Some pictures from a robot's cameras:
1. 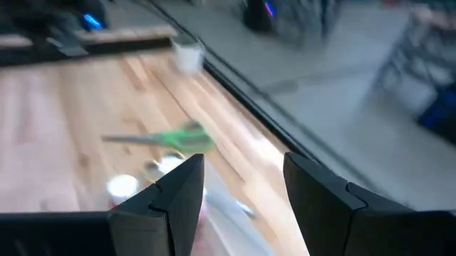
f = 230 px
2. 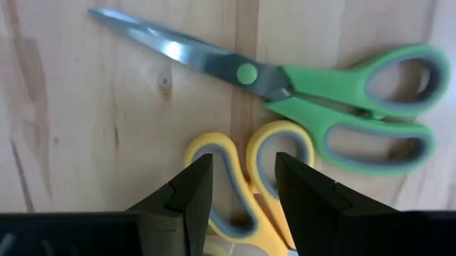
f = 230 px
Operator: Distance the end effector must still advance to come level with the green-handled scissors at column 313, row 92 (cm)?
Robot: Around 2.3 cm forward.
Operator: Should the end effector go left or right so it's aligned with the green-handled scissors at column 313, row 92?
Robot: The answer is right.
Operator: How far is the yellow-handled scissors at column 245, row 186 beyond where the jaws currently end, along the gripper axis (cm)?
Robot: Estimated 1.8 cm.
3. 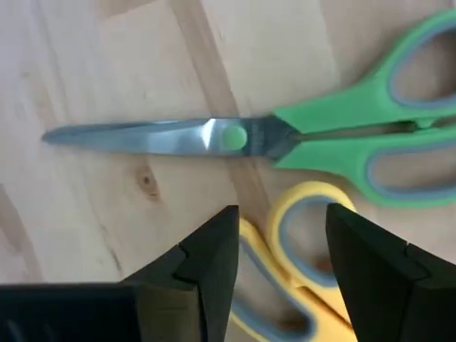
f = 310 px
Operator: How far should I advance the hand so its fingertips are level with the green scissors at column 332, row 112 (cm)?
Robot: Around 2.6 cm to go.
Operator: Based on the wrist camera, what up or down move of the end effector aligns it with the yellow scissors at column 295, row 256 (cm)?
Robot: 2.8 cm down in the tool frame.
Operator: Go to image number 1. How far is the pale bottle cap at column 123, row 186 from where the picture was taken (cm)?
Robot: Roughly 24.0 cm.
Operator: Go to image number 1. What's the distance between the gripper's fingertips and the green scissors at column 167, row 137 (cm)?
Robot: That's about 35.0 cm.
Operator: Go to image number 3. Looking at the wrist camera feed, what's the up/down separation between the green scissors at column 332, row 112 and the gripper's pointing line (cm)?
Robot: You need 3.3 cm up.
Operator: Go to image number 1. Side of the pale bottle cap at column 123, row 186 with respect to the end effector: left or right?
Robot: Left, judging by the image.
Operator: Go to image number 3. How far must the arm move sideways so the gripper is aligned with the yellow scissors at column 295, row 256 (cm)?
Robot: Close to 0.5 cm right.
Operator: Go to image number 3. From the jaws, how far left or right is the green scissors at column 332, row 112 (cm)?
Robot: 1.8 cm right.
